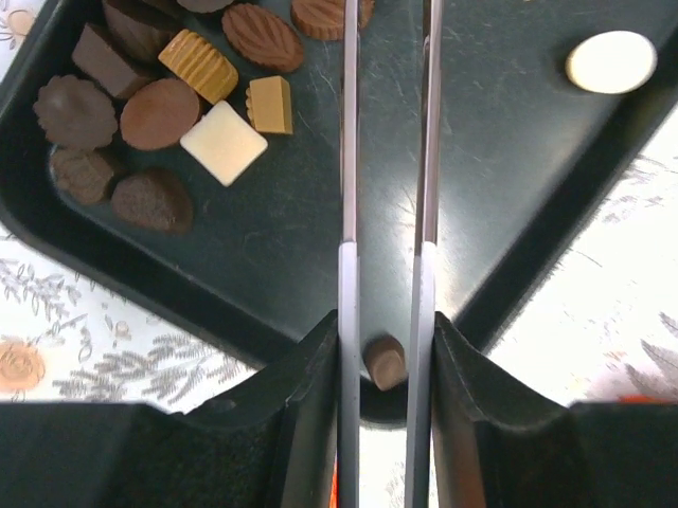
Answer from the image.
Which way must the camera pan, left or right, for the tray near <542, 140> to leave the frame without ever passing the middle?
left
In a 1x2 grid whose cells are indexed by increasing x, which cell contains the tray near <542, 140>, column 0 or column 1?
column 1
